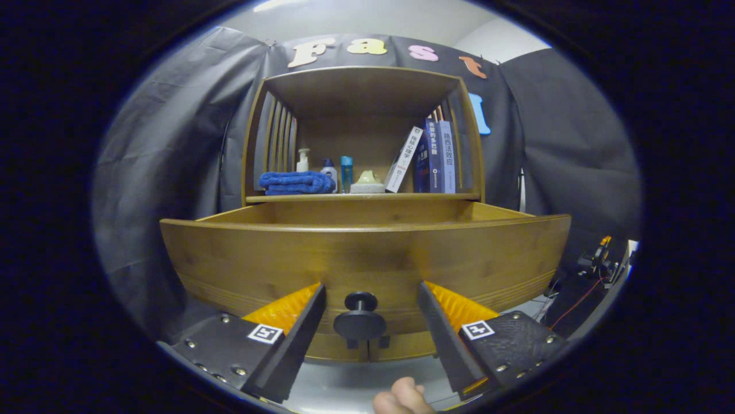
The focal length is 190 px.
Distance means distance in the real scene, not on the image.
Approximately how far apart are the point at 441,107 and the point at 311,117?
501mm

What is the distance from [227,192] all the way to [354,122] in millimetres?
633

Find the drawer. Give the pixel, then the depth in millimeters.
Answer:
(362, 259), 141 millimeters

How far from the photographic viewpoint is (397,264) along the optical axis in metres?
0.14

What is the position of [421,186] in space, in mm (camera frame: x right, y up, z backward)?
(165, 109, -605)

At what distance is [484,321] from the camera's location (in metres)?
0.07

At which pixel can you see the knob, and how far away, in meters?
(360, 319), 0.112 meters

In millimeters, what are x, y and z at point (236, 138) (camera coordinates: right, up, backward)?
(-610, 394, -617)

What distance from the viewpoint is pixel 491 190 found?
837 mm

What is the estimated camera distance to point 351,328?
0.11 m

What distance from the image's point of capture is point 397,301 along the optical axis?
0.491 feet

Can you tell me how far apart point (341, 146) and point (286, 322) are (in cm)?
71.8

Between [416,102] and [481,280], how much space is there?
65.8cm

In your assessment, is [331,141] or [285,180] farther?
[331,141]

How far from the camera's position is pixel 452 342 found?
63mm

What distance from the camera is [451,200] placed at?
43.1 cm

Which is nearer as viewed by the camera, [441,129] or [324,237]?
[324,237]

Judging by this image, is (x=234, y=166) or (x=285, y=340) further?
(x=234, y=166)

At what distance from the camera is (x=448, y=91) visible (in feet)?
1.42
